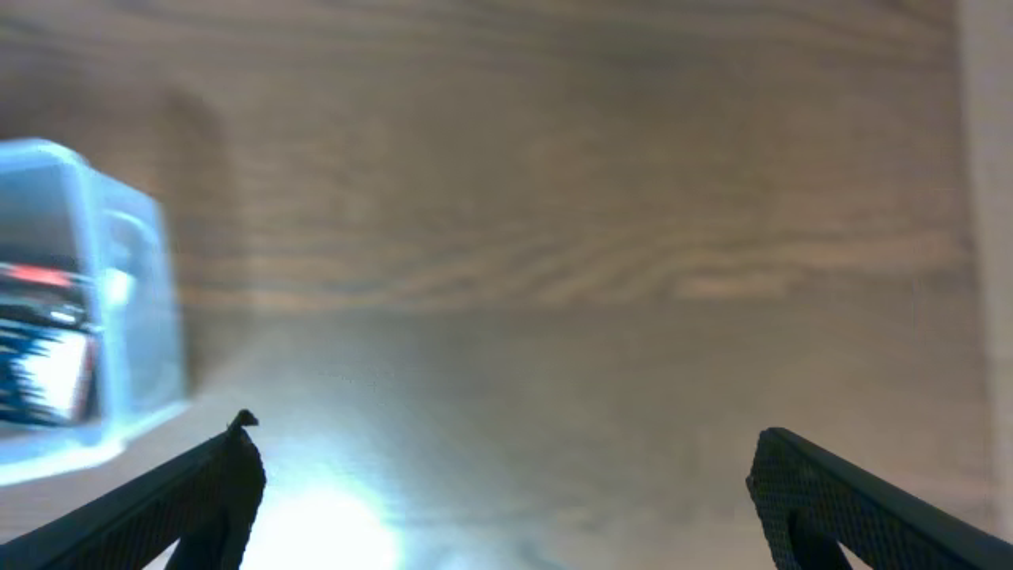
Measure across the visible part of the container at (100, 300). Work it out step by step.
True span ≈ 17.0 cm
Edge pixels: (92, 170), (92, 464)
Span in the image = 464 − 170 = 294 px
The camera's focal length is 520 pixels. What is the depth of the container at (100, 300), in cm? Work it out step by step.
Distance = focal length × true span ÷ span in the image = 520 × 17.0 ÷ 294 = 30.1 cm
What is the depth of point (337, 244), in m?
0.40
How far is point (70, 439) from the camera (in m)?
0.37
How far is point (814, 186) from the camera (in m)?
0.43
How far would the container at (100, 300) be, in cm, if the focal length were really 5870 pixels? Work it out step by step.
Distance = focal length × true span ÷ span in the image = 5870 × 17.0 ÷ 294 = 339.4 cm
